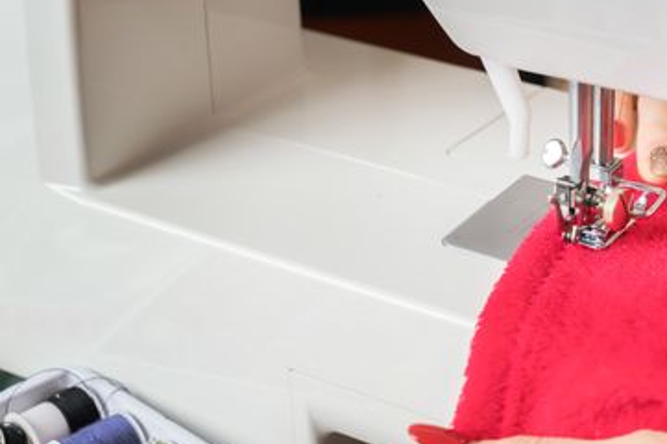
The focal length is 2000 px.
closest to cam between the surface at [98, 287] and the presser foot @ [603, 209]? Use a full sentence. In the comparison between the surface at [98, 287] and the presser foot @ [603, 209], the closer to the camera is the presser foot @ [603, 209].
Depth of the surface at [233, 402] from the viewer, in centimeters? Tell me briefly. The depth of the surface at [233, 402] is 54 centimeters.
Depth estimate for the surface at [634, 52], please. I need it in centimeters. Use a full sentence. Measured from the camera, the surface at [634, 52] is 43 centimeters away.
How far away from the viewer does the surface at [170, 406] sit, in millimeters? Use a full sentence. In camera coordinates, the surface at [170, 406] has a depth of 554 millimeters.
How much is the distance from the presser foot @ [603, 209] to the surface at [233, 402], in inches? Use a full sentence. The direct distance between the presser foot @ [603, 209] and the surface at [233, 402] works out to 5 inches.
